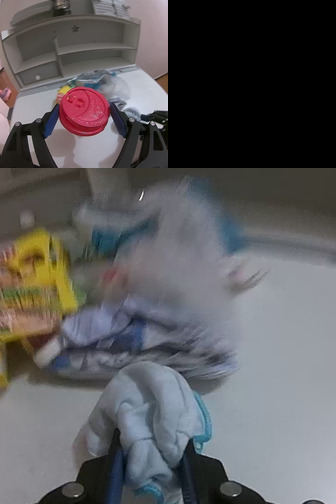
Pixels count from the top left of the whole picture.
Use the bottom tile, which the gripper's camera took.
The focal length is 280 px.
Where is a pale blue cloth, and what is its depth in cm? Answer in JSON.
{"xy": [150, 418], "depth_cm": 11.4}
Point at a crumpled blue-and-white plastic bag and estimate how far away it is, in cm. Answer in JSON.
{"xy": [137, 341], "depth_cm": 16.0}
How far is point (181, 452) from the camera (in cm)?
10.4
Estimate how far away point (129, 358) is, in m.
0.164
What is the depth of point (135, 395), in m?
0.121
